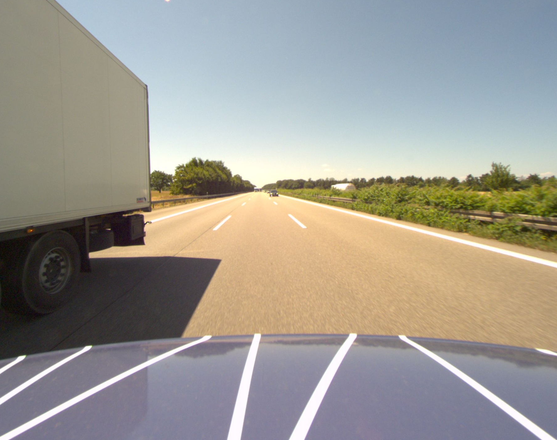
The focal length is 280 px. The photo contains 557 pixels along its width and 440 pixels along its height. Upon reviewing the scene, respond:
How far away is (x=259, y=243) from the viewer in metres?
8.76

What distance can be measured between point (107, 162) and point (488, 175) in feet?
146

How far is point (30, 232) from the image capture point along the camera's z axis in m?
3.02

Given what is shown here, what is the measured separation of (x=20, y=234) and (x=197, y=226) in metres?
10.1

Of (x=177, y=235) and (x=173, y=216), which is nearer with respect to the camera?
(x=177, y=235)

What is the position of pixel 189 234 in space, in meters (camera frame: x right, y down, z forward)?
(-3.48, 0.54, 10.67)

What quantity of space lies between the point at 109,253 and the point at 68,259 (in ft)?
3.77

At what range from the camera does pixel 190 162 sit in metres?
59.5

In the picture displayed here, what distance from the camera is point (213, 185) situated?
2485 inches

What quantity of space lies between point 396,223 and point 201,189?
45786 mm

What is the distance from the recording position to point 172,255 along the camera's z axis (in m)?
7.29

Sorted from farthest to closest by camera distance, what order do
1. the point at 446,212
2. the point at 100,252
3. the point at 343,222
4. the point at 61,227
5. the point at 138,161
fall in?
1. the point at 343,222
2. the point at 446,212
3. the point at 138,161
4. the point at 100,252
5. the point at 61,227

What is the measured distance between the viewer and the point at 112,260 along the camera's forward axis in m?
6.88

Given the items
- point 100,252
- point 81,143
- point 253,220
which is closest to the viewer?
point 81,143

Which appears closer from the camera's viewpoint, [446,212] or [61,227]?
[61,227]

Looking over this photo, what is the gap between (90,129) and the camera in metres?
4.08

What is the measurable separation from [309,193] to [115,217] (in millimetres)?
35905

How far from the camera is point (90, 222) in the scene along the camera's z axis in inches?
164

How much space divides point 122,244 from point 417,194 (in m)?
13.3

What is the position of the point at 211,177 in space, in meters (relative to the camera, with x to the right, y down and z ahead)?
(-15.47, -9.63, 62.08)

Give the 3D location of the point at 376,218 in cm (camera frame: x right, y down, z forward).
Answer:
(482, -10, 1456)

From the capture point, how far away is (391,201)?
15367 millimetres
